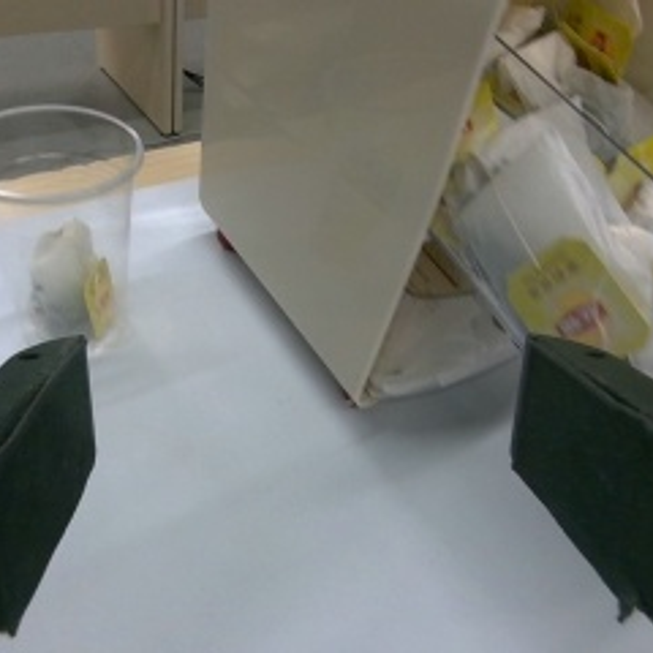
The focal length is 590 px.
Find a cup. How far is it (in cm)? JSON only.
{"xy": [44, 159], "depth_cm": 25.1}
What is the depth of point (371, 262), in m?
0.21
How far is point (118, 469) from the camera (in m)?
0.23
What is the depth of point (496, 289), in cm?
17.2
